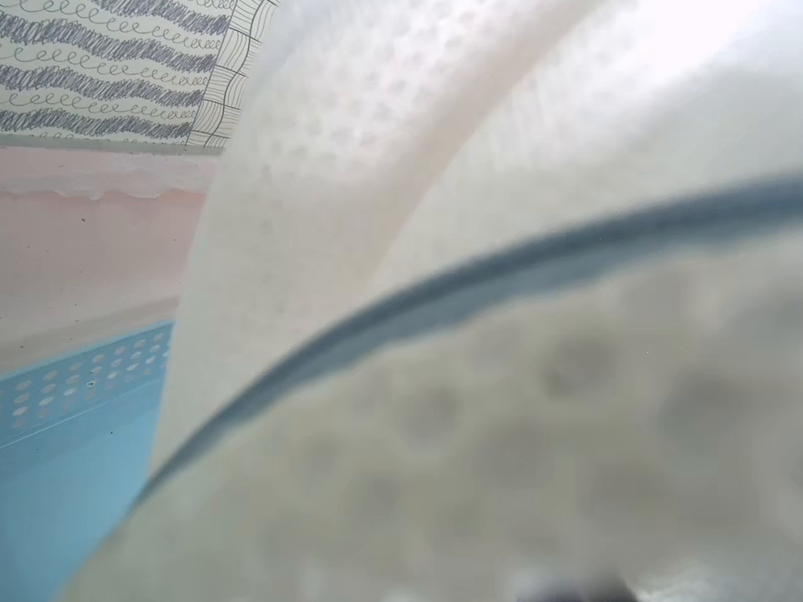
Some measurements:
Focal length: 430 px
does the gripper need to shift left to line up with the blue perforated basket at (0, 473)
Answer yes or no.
yes

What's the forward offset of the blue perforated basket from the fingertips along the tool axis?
141 millimeters

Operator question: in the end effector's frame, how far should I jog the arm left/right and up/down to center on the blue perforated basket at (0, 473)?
307 millimeters left and 194 millimeters down

